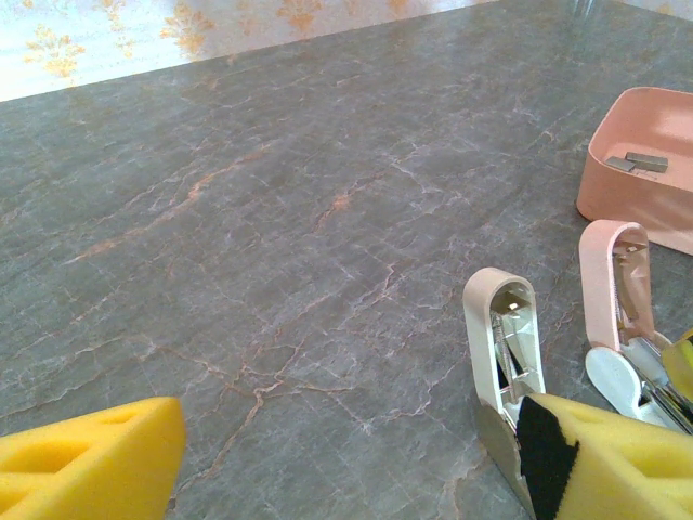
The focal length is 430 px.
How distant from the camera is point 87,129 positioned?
0.405 meters

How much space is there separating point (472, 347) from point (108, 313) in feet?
0.654

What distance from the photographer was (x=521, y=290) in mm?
155

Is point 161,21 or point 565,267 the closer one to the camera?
point 565,267

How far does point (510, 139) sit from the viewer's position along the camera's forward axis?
0.357 metres

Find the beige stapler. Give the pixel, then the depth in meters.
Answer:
(504,336), 0.158 meters

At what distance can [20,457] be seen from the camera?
7.0cm

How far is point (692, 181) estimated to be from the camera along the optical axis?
300mm

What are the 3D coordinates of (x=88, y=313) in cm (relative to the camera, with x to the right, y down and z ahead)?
(-14.5, 3.0, 24.3)

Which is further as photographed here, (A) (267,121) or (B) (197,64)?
(B) (197,64)

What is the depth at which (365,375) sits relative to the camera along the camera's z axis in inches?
8.16

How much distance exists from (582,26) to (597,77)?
0.165 m

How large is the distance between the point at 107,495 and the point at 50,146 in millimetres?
413

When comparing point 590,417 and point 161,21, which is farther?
point 161,21

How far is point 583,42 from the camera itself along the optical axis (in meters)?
0.506

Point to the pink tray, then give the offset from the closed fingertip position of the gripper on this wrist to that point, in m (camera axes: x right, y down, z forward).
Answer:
(627, 208), offset (0.171, -0.066, 0.161)

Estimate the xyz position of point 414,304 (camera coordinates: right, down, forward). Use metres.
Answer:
(0.041, 0.024, 0.237)

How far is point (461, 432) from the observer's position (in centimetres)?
18.5

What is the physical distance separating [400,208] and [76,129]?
32.7 cm
